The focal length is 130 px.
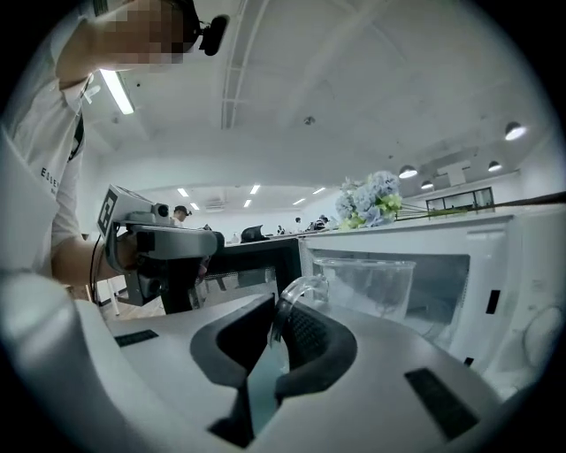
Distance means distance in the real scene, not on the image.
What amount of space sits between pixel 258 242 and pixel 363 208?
21.6 centimetres

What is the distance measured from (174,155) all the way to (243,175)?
1.523m

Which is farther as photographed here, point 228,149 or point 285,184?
point 285,184

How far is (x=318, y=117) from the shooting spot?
2.447 metres

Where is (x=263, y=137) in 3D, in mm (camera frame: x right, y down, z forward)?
(-428, -1979, 2633)

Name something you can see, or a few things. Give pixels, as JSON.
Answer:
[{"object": "clear cup", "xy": [367, 283]}]

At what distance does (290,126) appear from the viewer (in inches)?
107.74

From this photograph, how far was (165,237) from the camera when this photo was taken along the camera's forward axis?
103 millimetres

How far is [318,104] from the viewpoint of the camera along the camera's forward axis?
2148 millimetres

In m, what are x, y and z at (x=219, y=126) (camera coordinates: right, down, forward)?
(-1.316, -2.096, 2.275)

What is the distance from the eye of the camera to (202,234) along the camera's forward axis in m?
0.116

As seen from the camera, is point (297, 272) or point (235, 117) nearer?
point (297, 272)

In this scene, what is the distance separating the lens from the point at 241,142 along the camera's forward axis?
2527 mm

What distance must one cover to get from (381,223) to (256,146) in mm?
3116

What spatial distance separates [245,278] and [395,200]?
326 millimetres

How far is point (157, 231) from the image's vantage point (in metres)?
0.099

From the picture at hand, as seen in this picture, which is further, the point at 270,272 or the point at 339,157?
the point at 339,157

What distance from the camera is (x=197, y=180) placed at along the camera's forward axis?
233.5 centimetres
